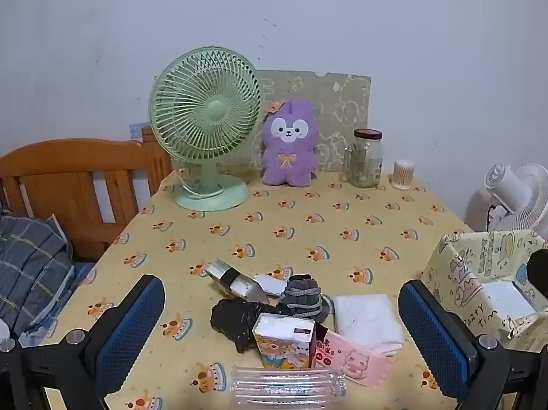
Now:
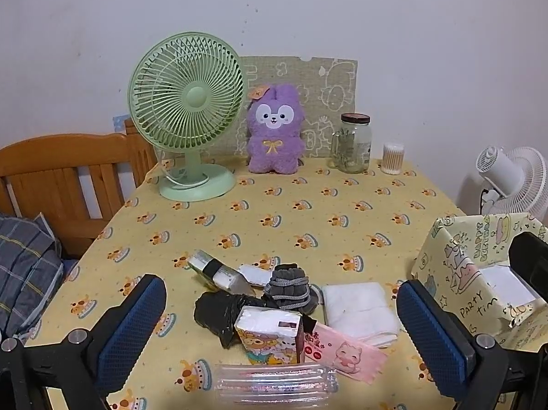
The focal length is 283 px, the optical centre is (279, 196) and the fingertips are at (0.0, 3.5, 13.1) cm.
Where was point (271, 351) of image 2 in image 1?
[285, 356]
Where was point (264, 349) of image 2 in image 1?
[279, 354]
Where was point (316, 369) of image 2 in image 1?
[326, 374]
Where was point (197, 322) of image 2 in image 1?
[213, 327]
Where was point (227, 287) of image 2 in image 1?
[244, 295]
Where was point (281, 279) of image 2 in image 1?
[295, 288]
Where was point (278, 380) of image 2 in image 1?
[290, 383]
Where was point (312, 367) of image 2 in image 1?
[322, 372]
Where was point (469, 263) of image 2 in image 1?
[472, 277]
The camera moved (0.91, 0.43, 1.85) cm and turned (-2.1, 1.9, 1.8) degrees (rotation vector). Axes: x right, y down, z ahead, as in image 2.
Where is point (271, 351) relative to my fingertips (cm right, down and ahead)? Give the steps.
Same point in image 1: (285, 356)
Lens distortion: too large to triangulate
Depth by eye: about 21.4 cm
Right of the camera: about -0.7 cm
Down from the camera: about 13.1 cm
Offset = (right, down, depth) - fingertips = (-0.7, 13.1, 21.4) - (0.0, 3.5, 13.1) = (-0.7, 9.6, 8.3) cm
Between the fingers? no
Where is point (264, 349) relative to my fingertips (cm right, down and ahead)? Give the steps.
Same point in image 1: (279, 354)
Lens distortion: too large to triangulate
Depth by eye: about 21.4 cm
Right of the camera: about -1.3 cm
Down from the camera: about 12.9 cm
Offset = (right, down, depth) - fingertips = (-1.3, 12.9, 21.4) - (0.0, 3.5, 13.1) = (-1.3, 9.4, 8.3) cm
Between the fingers? no
